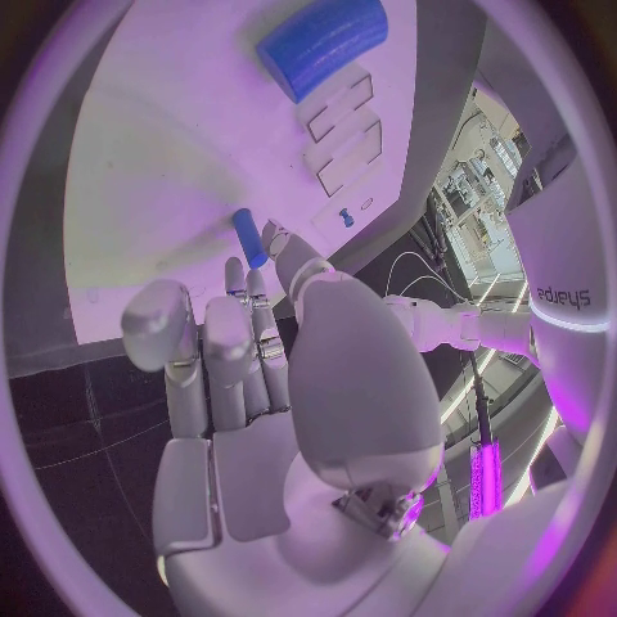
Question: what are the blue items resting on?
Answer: a white tabletop

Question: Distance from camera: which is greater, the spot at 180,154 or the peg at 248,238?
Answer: the peg

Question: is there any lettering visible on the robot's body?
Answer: Yes, there's dark lettering on the white body at the right.

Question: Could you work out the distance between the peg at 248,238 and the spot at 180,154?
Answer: about 6.8 cm

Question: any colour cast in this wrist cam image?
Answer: Yes, there's a noticeable purple-pink tint over much of the image.

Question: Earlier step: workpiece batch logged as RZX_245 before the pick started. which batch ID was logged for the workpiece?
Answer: RZX_245

